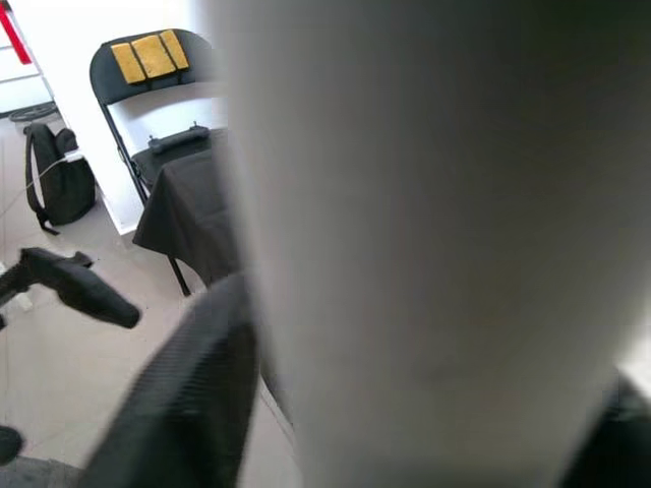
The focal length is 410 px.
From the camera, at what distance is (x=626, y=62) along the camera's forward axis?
38 mm

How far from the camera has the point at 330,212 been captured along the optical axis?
4.9 centimetres

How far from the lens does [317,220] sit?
0.163ft

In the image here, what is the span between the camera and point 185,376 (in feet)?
0.20

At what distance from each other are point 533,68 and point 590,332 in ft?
0.11

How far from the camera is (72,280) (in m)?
0.23

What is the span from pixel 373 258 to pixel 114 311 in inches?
9.60

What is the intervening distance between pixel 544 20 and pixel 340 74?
0.063 ft

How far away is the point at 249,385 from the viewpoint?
74mm

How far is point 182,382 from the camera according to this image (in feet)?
0.20

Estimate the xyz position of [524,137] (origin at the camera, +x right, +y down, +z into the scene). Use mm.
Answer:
(20, -10, 41)

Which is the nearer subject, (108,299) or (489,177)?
(489,177)

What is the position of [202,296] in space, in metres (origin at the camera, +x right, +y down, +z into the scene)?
(-0.025, 0.011, 0.081)

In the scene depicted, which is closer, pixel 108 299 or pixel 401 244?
pixel 401 244

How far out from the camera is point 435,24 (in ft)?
0.13

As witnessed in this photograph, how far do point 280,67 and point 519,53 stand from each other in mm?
24

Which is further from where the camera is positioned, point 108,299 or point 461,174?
point 108,299

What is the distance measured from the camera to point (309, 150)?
4.6 cm

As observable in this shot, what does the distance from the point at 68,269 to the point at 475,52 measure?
258 mm

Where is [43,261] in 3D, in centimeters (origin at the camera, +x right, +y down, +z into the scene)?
(-17.0, 1.3, 24.3)

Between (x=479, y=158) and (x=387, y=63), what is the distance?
1.3 cm
